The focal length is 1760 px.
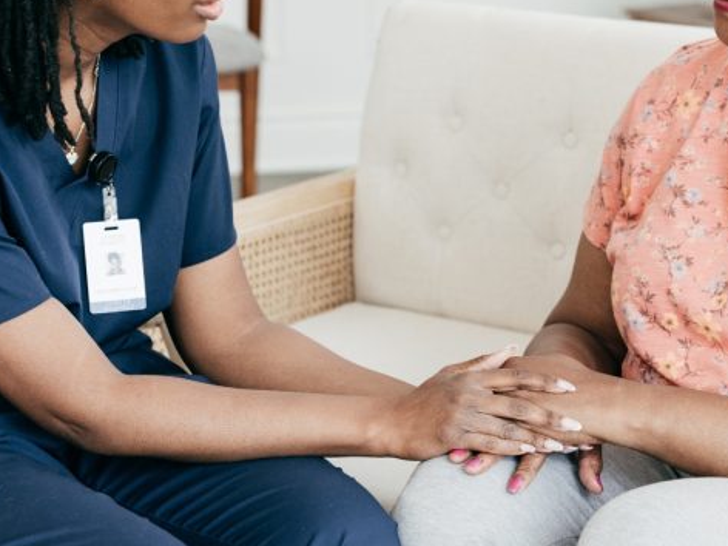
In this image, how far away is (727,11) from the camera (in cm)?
157

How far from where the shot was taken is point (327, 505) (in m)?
1.56

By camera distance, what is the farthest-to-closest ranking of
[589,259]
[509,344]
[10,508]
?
[509,344] → [589,259] → [10,508]

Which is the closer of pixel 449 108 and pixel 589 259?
pixel 589 259

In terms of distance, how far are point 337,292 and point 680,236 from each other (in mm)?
818

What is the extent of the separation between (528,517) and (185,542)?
31cm

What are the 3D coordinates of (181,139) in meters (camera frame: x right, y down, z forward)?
(-0.18, -0.13, 1.69)

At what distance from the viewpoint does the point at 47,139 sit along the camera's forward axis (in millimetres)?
1595

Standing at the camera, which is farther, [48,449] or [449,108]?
[449,108]

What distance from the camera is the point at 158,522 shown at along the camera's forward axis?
1.62m

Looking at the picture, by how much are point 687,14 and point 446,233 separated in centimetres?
213

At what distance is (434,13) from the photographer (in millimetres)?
2297

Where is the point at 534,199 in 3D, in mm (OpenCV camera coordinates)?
(213, -92, 2201)

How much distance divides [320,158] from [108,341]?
113 inches

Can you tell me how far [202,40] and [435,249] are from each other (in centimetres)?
65

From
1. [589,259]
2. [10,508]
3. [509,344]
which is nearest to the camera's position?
[10,508]

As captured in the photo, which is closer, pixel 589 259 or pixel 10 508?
pixel 10 508

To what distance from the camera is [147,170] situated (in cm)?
169

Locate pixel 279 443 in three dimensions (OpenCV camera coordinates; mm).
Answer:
(-75, 153, 1599)

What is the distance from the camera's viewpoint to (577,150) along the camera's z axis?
2166mm

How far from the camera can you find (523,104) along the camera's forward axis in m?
2.20

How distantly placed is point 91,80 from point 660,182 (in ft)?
1.81

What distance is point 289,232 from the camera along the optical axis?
228 centimetres
